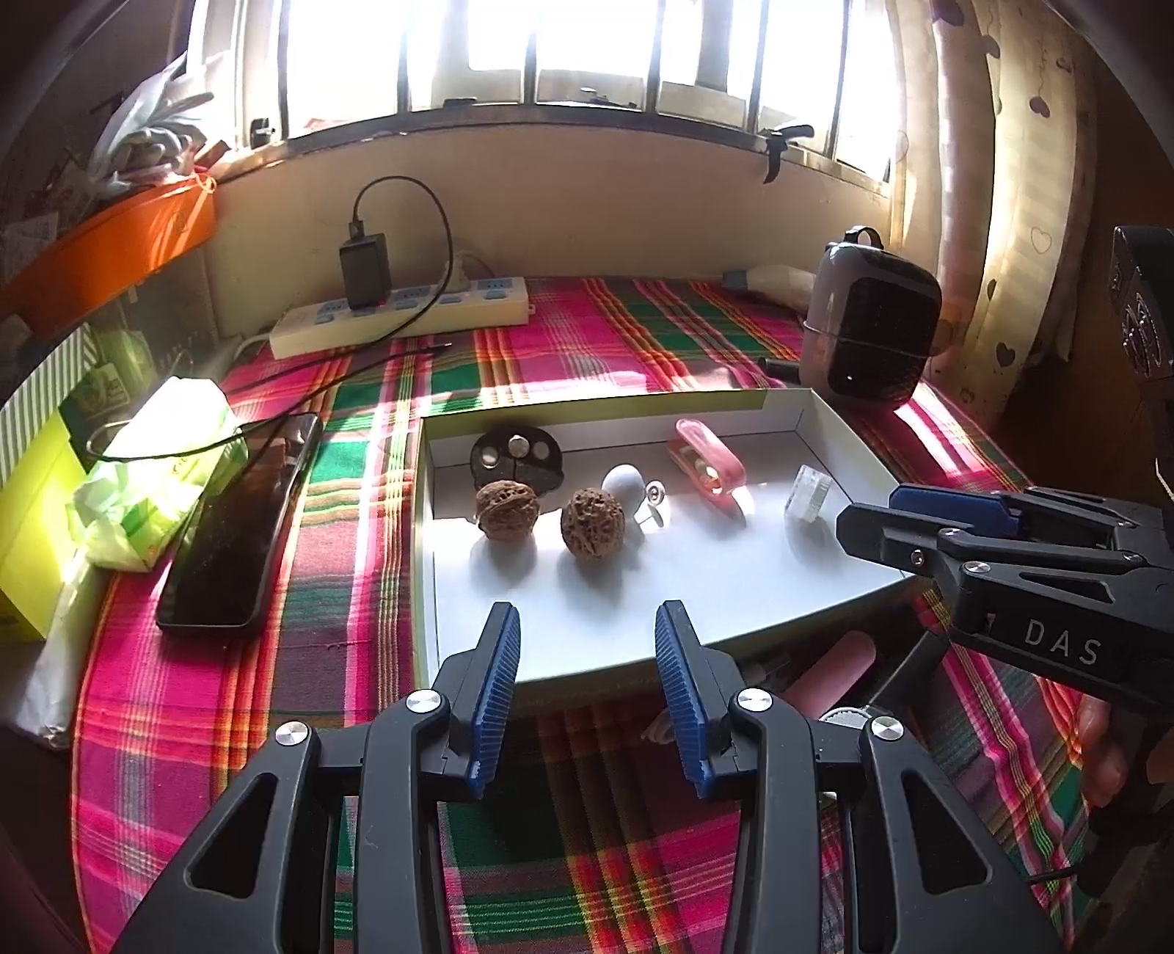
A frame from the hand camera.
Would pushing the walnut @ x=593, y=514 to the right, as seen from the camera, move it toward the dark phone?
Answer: No
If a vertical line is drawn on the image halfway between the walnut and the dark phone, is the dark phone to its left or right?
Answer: Left
